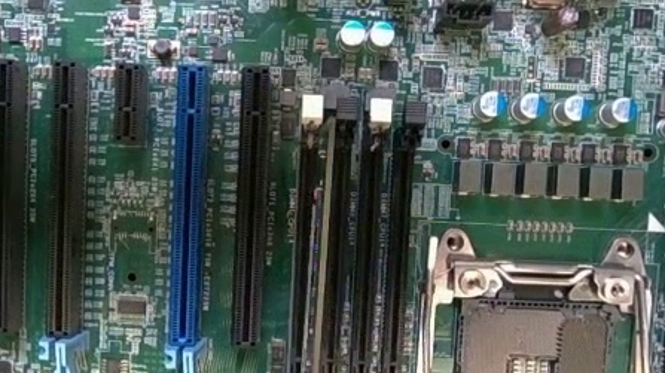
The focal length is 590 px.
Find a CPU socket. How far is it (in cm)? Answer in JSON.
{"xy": [528, 369], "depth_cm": 19.3}
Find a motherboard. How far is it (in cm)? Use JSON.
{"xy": [127, 251], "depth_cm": 19.8}
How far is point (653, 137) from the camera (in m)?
0.189
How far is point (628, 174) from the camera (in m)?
0.184
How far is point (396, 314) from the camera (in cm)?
19.3
